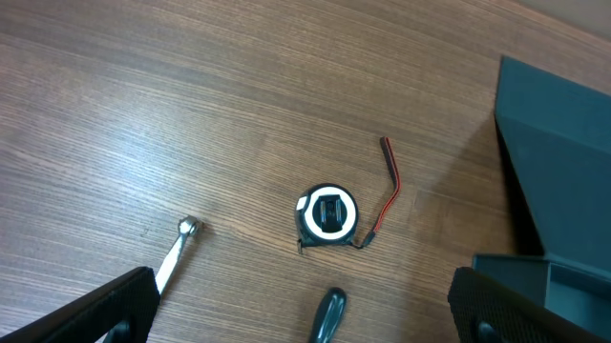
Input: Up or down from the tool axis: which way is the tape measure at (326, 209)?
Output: down
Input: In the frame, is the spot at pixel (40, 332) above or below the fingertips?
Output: Below.
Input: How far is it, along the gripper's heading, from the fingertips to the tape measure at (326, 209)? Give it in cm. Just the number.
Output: 15.1
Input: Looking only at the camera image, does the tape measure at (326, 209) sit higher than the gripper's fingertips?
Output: Yes.
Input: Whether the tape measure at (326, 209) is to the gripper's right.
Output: Yes.
